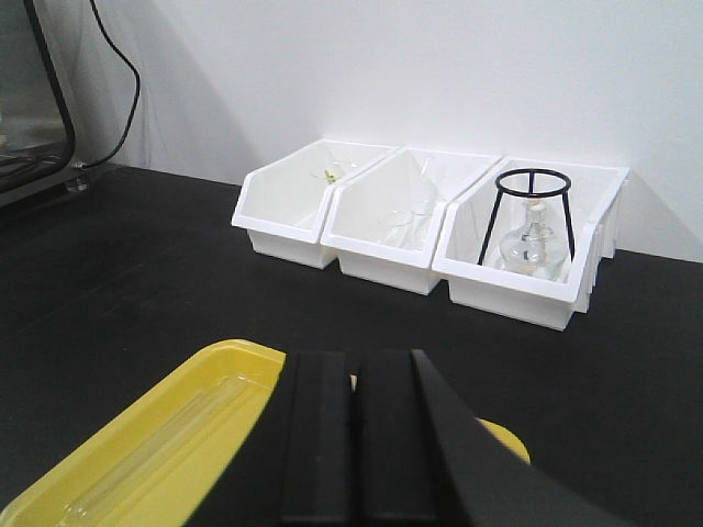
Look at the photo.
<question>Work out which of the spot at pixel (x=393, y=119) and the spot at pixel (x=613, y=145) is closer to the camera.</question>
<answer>The spot at pixel (x=613, y=145)</answer>
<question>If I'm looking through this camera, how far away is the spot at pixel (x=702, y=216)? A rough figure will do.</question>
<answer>66 centimeters</answer>
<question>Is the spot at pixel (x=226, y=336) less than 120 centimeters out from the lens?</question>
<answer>Yes</answer>
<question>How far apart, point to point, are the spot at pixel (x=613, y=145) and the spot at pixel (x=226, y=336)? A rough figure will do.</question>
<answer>52 centimeters</answer>
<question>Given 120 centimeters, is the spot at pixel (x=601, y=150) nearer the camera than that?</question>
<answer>Yes</answer>
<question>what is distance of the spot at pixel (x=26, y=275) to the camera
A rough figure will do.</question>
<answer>83 centimeters</answer>
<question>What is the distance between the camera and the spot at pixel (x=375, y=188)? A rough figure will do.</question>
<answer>76 centimeters</answer>
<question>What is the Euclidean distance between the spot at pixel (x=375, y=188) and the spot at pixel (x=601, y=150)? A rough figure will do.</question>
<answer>29 centimeters</answer>
